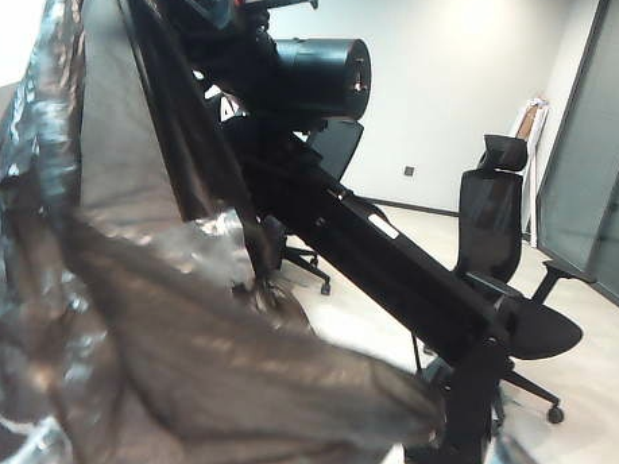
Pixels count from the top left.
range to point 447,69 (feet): 17.2
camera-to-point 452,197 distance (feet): 18.4
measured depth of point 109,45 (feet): 1.1
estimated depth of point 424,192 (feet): 18.2
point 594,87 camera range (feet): 15.7
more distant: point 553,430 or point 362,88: point 553,430
